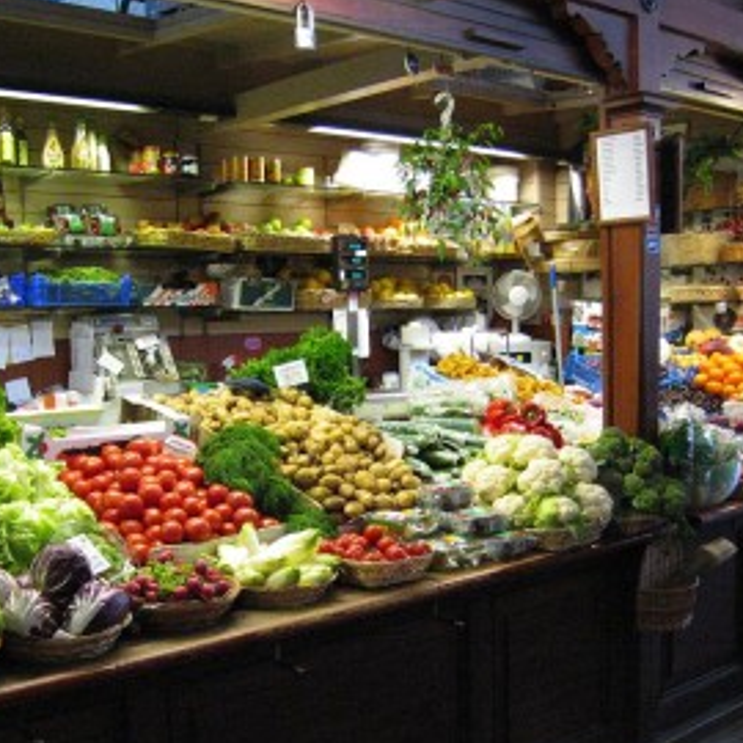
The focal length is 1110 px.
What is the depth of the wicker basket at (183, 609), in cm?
301.8
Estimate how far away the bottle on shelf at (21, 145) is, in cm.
654.7
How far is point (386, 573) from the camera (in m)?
3.453
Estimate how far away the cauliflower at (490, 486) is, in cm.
423.8
